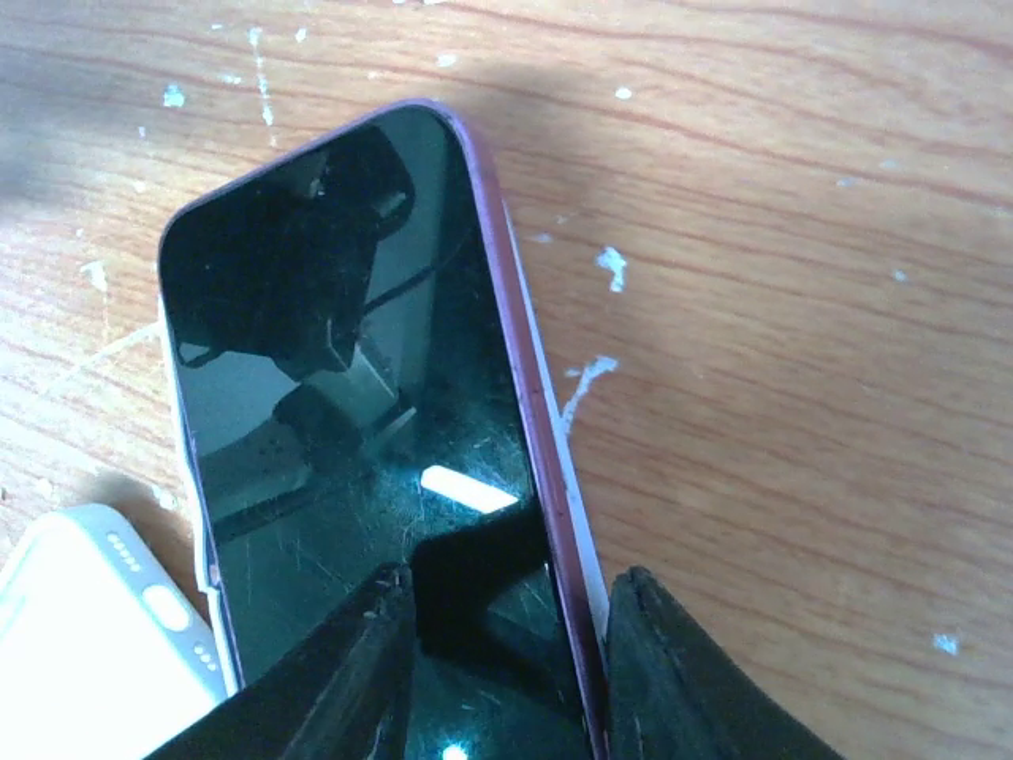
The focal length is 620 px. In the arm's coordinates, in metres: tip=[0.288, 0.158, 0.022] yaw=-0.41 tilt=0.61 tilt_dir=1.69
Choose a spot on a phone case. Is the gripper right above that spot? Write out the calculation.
Phone case: pixel (581, 589)
Going straight down, the gripper lands at: (515, 588)
Gap right in the picture ≈ 0.011 m
Gap up in the picture ≈ 0.002 m
Picture right, in the arm's axes = (cos(yaw), sin(yaw)) = (cos(-0.41), sin(-0.41)) = (0.917, -0.399)
Picture up, in the arm's axes = (-sin(yaw), cos(yaw)) = (0.399, 0.917)
Move = gap right × picture right + gap up × picture up = 0.011 × (0.917, -0.399) + 0.002 × (0.399, 0.917) = (0.011, -0.003) m
Target = tip + move = (0.288, 0.158) + (0.011, -0.003) = (0.299, 0.155) m
Length of the move = √(0.011² + (-0.003)²) = 0.011 m
Lined up (within 0.02 m)? 0.011 < 0.02, so yes
